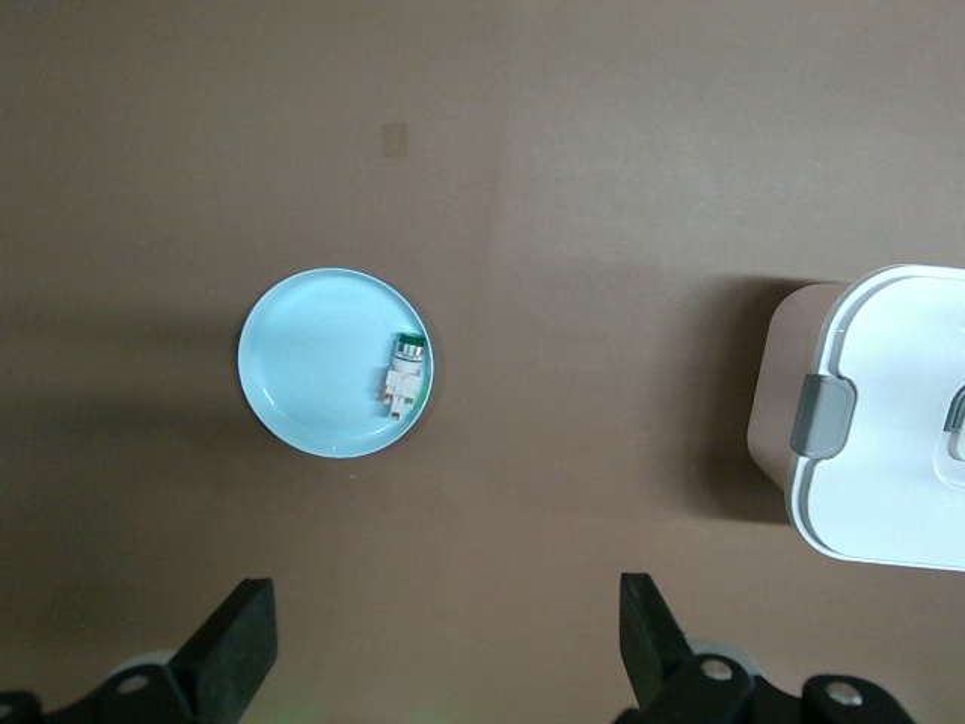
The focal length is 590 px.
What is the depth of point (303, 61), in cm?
51.6
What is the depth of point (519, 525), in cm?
61.5
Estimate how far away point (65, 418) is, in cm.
57.5
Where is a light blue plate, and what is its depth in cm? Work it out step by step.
Position in the image: (317, 346)
Endpoints: (238, 363), (431, 363)
Size in the image = 431 − 238 = 193 px
Real size ≈ 18.5 cm
Depth = focal length × real size / size in the image = 590 × 18.5 / 193 = 56.6 cm
